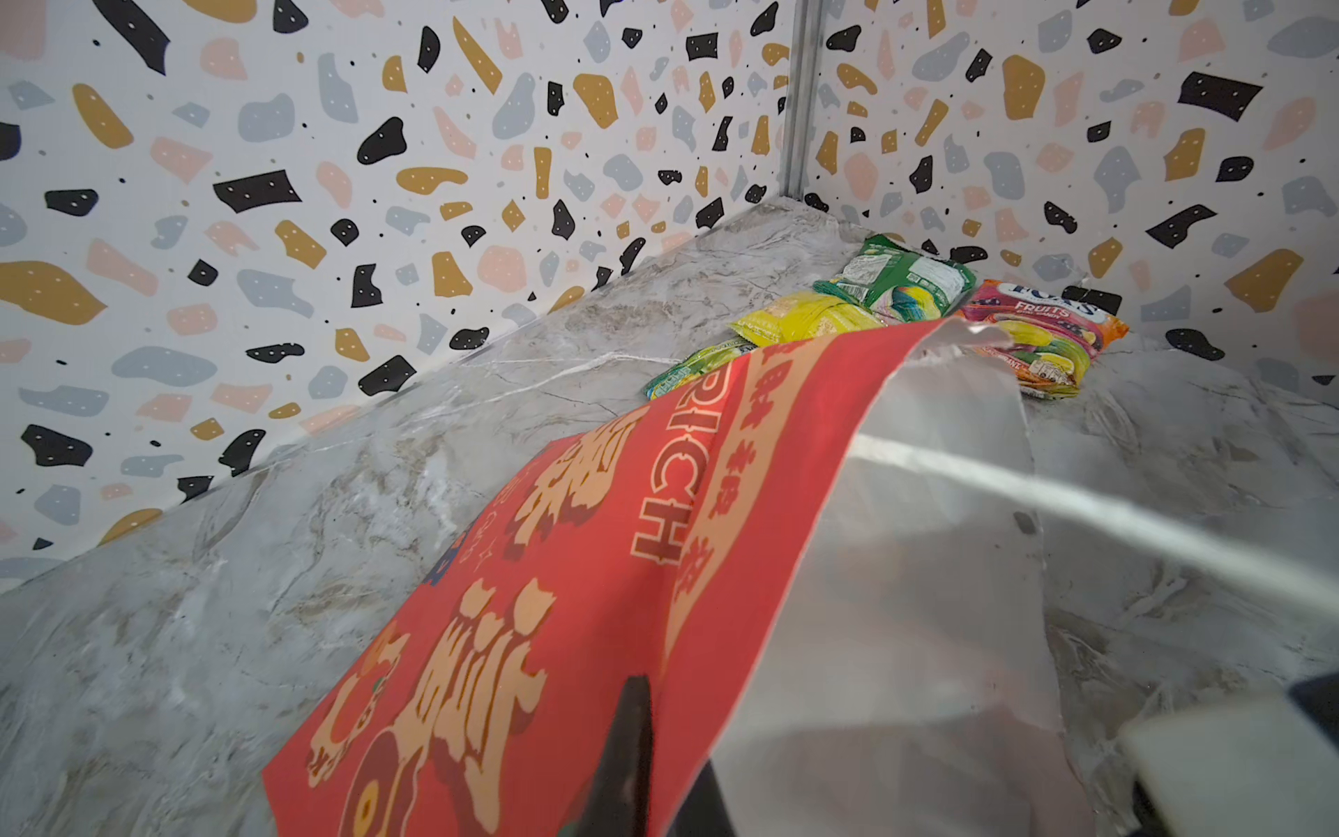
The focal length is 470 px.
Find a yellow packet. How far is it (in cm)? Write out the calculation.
Pixel: (806, 315)
Endpoints: (731, 327), (858, 306)
Apparent size = sqrt((858 - 731)**2 + (327 - 306)**2) = 129 px
Real size ~ 13.1 cm
Distance from the camera = focal length * real size / apparent size = 470 * 13.1 / 129 = 47.7 cm
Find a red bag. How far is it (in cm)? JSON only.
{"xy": [621, 570], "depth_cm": 12.0}
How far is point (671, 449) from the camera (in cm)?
13.2
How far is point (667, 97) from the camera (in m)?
0.57
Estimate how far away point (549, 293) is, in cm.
60.9
